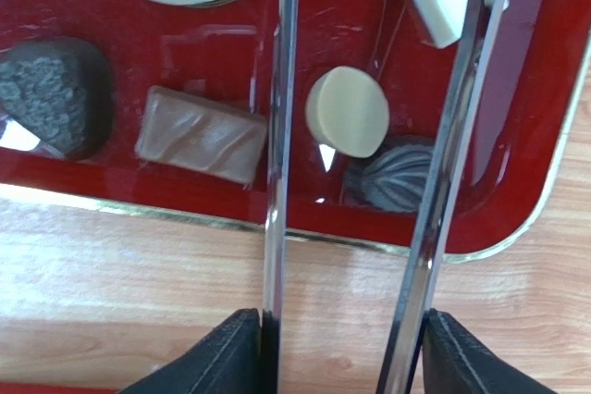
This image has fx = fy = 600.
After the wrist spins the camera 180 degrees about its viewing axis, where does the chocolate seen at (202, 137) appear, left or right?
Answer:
right
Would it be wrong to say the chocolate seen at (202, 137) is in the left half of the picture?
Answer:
no
